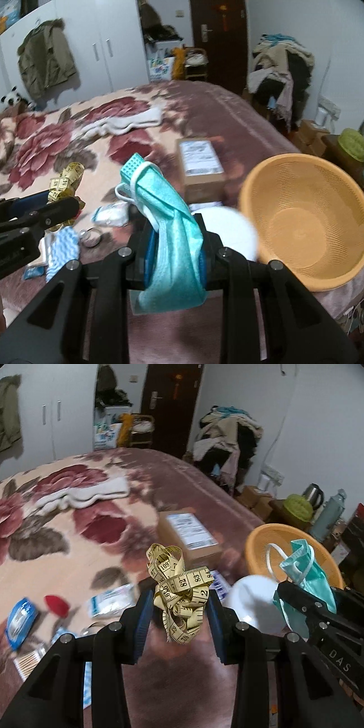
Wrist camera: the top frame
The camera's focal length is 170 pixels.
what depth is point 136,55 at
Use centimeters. 128.4 cm
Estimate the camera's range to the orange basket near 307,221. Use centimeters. 30.0 cm
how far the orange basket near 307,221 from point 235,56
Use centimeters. 245.3 cm
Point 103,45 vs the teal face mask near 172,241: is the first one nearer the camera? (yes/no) No
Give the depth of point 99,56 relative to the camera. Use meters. 1.174 m
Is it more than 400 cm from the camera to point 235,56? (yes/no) No
